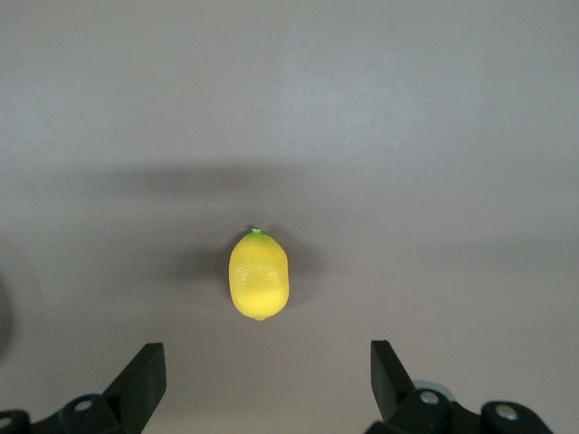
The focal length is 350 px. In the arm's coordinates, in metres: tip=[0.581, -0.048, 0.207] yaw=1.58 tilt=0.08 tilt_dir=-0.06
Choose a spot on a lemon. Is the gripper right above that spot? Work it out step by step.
Lemon: pixel (258, 261)
Where the gripper would land: (280, 235)
Error right in the picture ≈ -0.019 m
Error up in the picture ≈ -0.013 m
Picture right, in the arm's axes = (cos(yaw), sin(yaw)) = (cos(1.58), sin(1.58)) = (-0.009, 1.000)
Picture up, in the arm's axes = (-sin(yaw), cos(yaw)) = (-1.000, -0.009)
Move = error right * picture right + error up * picture up = -0.019 * (-0.009, 1.000) + (-0.013) * (-1.000, -0.009) = (0.013, -0.019) m
Target = tip + move = (0.581, -0.048) + (0.013, -0.019) = (0.594, -0.067) m
Length of the move = sqrt(0.013^2 + (-0.019)^2) = 0.023 m
Lined up (within 0.02 m)? 0.023 >= 0.02, so no
